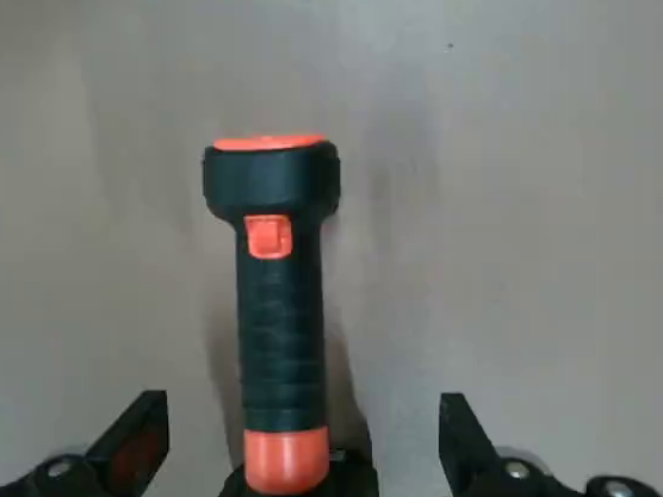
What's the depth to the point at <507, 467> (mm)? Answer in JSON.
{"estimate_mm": 96}
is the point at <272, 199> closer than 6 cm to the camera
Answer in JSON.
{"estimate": false}
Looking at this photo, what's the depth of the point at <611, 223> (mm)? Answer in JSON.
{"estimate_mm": 214}
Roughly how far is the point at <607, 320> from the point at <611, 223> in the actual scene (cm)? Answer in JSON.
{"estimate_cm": 4.7}
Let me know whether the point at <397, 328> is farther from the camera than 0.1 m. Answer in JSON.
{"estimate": true}
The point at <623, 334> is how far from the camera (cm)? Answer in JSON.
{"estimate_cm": 22.1}
